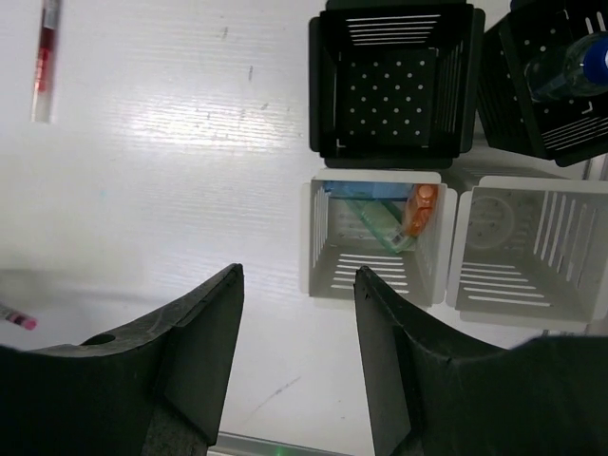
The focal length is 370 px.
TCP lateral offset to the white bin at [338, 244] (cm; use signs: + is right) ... +2.8
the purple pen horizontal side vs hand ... left
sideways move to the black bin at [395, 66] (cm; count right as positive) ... +6.8
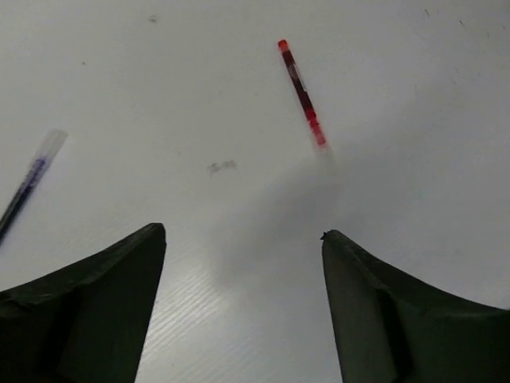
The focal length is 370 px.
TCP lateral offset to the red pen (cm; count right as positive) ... +4.7
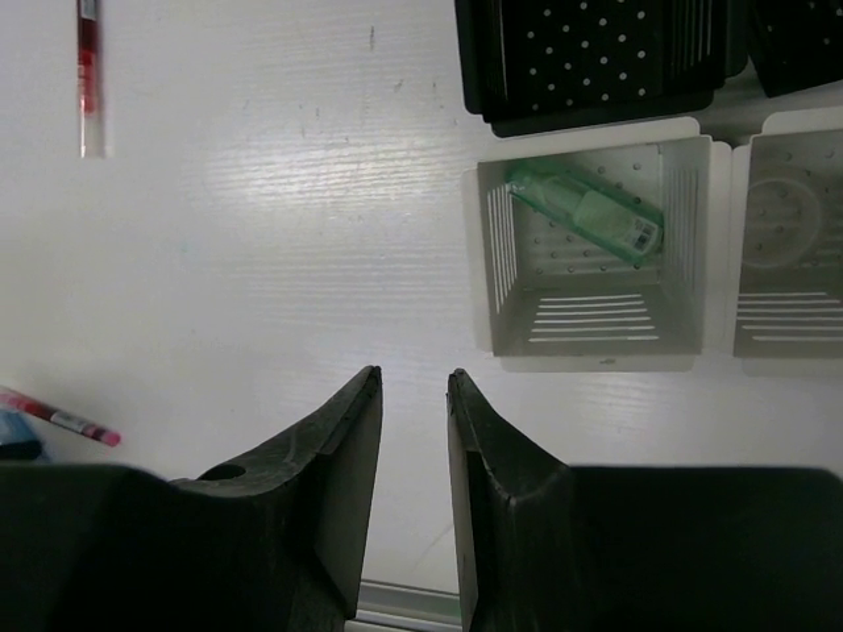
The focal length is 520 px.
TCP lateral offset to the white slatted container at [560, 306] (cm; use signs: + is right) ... +6.8
